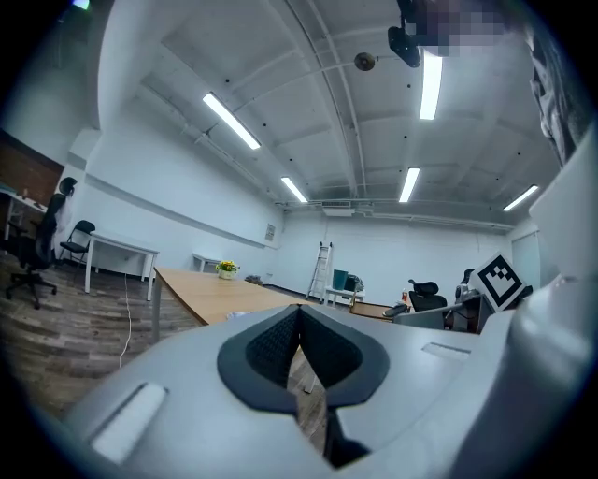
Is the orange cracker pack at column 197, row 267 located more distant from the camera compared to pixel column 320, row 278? I can't tell, because I don't see any orange cracker pack.
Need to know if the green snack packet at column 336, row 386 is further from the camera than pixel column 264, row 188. I can't find the green snack packet in this picture.
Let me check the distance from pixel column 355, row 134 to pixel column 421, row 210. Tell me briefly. Estimated: 3.09 m.
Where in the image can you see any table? column 209, row 292
